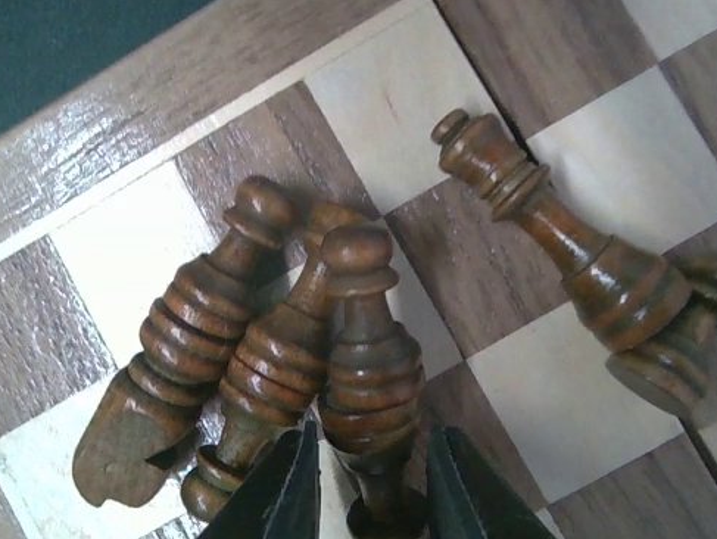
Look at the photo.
**Question:** Could you tell me how far apart the pawn near (701, 292) and the surface at (172, 75) really are (centimeters)?
**Answer:** Approx. 10.3cm.

**Question:** How far does the camera sit from the surface at (689, 532) (centimeters)?
**Answer:** Approx. 10.4cm.

**Question:** Compute the depth of the pawn near (701, 292) in camera coordinates. In centimeters, please.
**Answer:** Approx. 9.4cm.

**Question:** What's the distance between the surface at (597, 448) and the surface at (122, 488) (centimeters)?
**Answer:** Approx. 8.5cm.

**Question:** Checking: how far is the surface at (504, 37) from my camera right now (centimeters)?
**Answer:** Approx. 10.7cm.

**Question:** What's the depth to the surface at (44, 446) (centimeters)?
**Answer:** Approx. 11.3cm.

**Question:** Straight-line distance, the surface at (689, 532) to the surface at (158, 234) (centimeters)?
**Answer:** Approx. 11.3cm.

